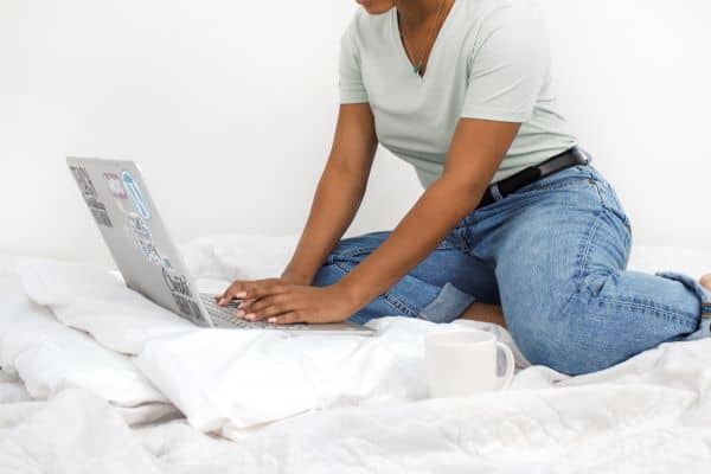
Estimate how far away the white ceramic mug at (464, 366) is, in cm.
201.7
